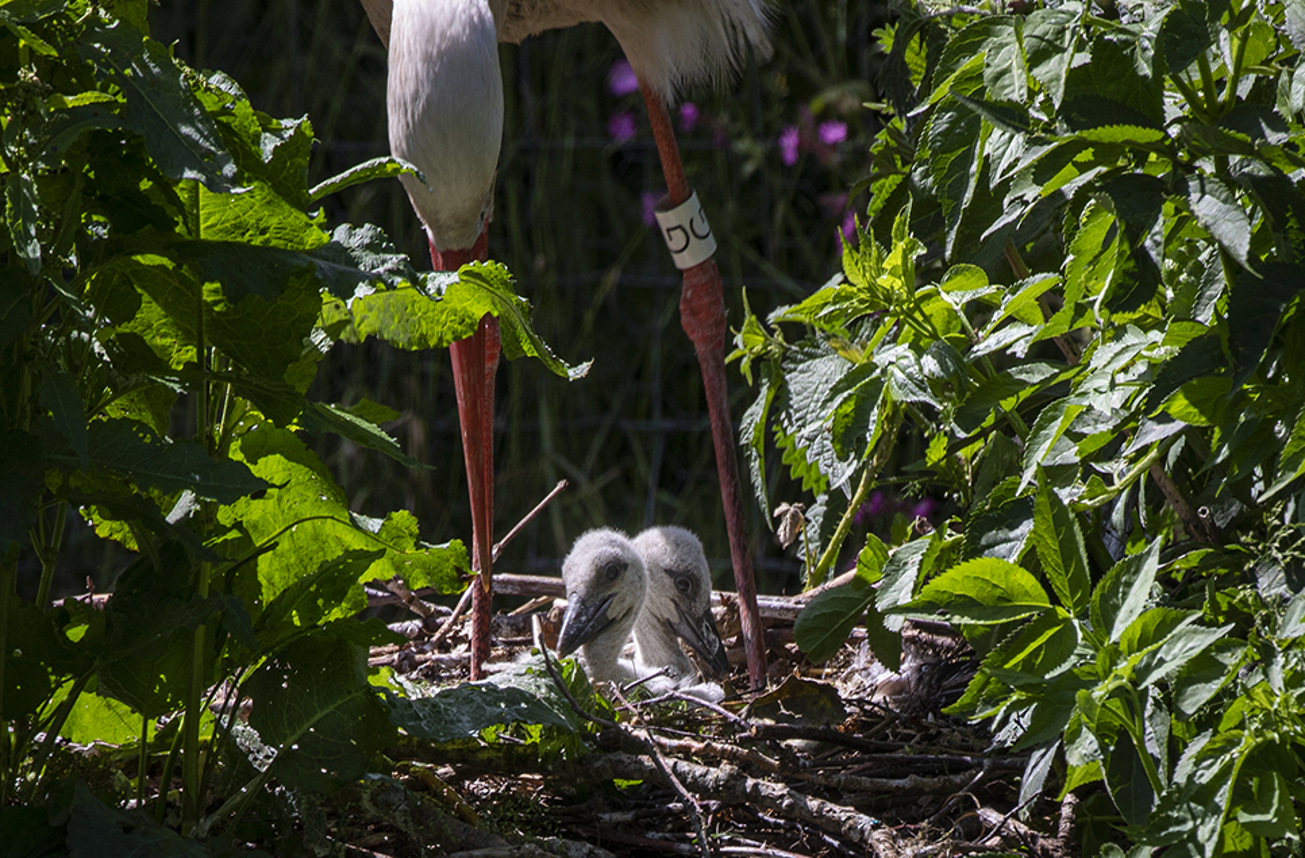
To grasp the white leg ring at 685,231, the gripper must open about three centimetres.
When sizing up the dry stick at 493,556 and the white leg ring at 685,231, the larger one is the dry stick.
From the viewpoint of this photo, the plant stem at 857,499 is one hundred centimetres away.
